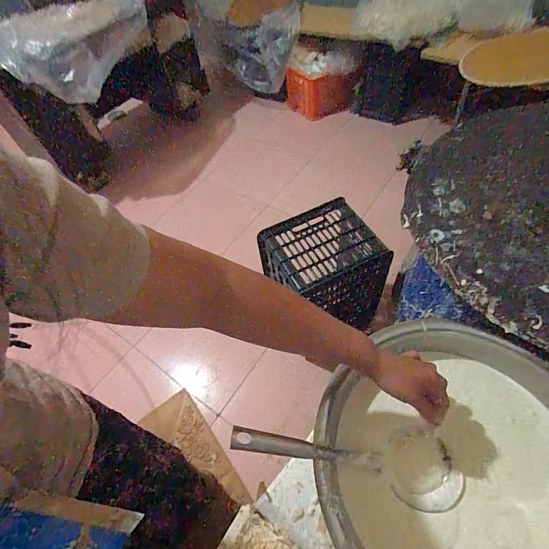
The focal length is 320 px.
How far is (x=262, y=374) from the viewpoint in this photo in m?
1.129

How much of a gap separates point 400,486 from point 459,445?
109 millimetres

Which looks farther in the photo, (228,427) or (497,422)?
(228,427)

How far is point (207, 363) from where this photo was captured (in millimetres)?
1166

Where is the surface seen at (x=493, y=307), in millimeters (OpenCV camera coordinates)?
(326, 49, 475)

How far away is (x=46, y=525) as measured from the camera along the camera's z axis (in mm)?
338

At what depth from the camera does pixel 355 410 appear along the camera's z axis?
51.1cm

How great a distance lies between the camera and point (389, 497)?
0.453 meters

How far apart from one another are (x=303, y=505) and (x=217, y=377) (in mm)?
684

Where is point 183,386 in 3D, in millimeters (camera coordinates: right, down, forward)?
(-323, 397, 1133)

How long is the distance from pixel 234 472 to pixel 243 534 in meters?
0.527

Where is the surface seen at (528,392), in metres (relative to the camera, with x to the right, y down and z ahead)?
(0.391, 0.181, 0.490)

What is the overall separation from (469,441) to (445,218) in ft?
1.178

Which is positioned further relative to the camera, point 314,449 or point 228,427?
point 228,427

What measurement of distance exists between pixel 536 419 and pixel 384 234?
708 millimetres

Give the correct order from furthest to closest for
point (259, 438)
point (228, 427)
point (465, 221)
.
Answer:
1. point (228, 427)
2. point (465, 221)
3. point (259, 438)

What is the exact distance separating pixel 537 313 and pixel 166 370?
1.086 metres

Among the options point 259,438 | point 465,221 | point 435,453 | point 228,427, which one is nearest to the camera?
point 259,438

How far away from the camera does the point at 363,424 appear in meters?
0.502

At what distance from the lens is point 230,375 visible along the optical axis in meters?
1.145

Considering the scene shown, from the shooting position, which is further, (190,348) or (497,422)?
(190,348)

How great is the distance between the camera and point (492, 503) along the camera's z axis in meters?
0.435

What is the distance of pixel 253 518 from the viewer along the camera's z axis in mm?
509
